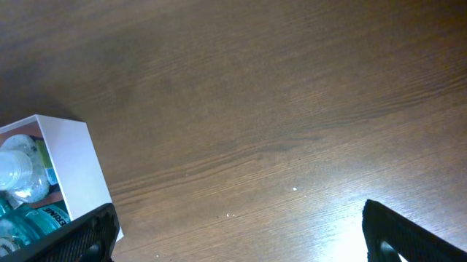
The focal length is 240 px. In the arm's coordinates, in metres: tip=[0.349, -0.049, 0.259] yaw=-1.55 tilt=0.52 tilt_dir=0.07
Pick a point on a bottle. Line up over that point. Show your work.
Bottle: at (26, 177)
Going straight down, the gripper lands at: (237, 169)
Error right in the image ≈ -0.231 m
Error up in the image ≈ -0.002 m
Image right, in the arm's axes = (cos(yaw), sin(yaw)) = (cos(-1.55), sin(-1.55)) = (0.021, -1.000)
Image up, in the arm's axes = (-sin(yaw), cos(yaw)) = (1.000, 0.021)
Move = error right · image right + error up · image up = -0.231 · (0.021, -1.000) + (-0.002) · (1.000, 0.021) = (-0.007, 0.231) m
Goal = tip + move = (0.349, -0.049) + (-0.007, 0.231) = (0.342, 0.182) m
Distance to move = √((-0.007)² + 0.231²) = 0.231 m
Lined up to begin with (within 0.02 m)? 0.231 ≥ 0.02, so no
